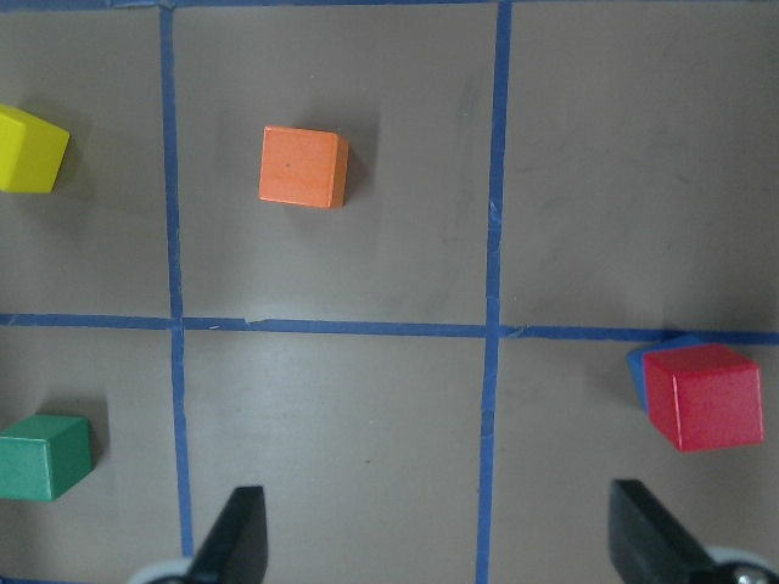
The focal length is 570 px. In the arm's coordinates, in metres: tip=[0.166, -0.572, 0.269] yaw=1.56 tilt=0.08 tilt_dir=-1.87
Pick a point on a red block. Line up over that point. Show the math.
Red block: pixel (701, 388)
Going straight down, the gripper lands at: (436, 336)
Gap right in the picture ≈ 0.153 m
Gap up in the picture ≈ -0.017 m
Picture right, in the arm's axes = (cos(yaw), sin(yaw)) = (cos(1.56), sin(1.56)) = (0.011, 1.000)
Picture up, in the arm's axes = (-sin(yaw), cos(yaw)) = (-1.000, 0.011)
Move = gap right · picture right + gap up · picture up = 0.153 · (0.011, 1.000) + (-0.017) · (-1.000, 0.011) = (0.019, 0.153) m
Target = tip + move = (0.166, -0.572) + (0.019, 0.153) = (0.185, -0.419) m
Length of the move = √(0.019² + 0.153²) = 0.154 m
Lined up before moving (within 0.02 m)? 0.154 ≥ 0.02, so no
